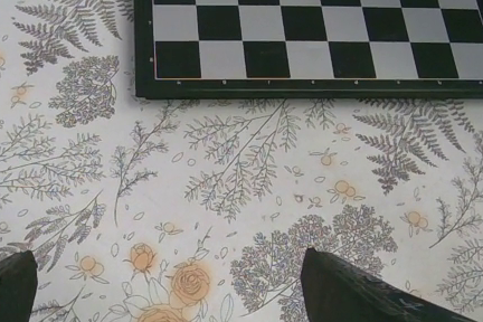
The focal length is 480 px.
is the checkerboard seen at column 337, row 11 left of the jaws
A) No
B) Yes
A
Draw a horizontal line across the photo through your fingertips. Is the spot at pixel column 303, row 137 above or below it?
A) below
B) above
B
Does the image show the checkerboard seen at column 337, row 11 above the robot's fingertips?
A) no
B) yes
B
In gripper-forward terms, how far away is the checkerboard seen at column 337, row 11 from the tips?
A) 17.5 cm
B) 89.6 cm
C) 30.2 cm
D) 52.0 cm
C
